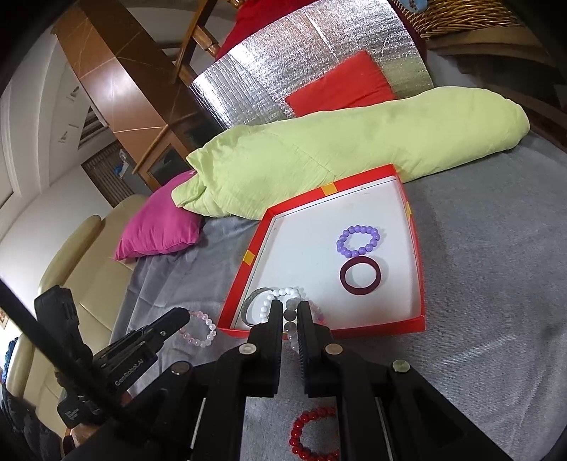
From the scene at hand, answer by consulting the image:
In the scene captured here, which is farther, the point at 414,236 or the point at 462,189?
the point at 462,189

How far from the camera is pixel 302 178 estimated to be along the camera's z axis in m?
0.394

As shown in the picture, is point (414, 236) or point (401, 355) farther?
point (414, 236)

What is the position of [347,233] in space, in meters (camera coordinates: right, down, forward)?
(0.081, -0.023, 0.289)

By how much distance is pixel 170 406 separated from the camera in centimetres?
4.4

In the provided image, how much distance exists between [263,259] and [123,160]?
4835 mm

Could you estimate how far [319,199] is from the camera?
39.3 cm

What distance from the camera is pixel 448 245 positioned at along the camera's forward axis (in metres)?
0.195

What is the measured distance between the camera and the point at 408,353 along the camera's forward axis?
0.153 metres

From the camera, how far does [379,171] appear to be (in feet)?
1.052

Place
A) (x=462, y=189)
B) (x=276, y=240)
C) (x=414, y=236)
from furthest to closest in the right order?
(x=276, y=240) > (x=462, y=189) > (x=414, y=236)

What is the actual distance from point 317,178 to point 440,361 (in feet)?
1.126

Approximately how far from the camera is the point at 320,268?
0.928 ft

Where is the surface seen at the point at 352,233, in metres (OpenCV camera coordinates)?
(0.089, -0.023, 0.289)

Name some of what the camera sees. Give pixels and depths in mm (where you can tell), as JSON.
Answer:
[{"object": "box", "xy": [389, 248], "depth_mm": 238}, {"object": "red bead bracelet", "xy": [314, 436]}, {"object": "pale bead bracelet", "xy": [291, 325]}, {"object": "pink bracelet", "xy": [202, 328]}]

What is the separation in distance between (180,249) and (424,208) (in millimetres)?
659

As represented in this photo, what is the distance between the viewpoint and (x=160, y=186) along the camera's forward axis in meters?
1.038

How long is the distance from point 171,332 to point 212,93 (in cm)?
107.0
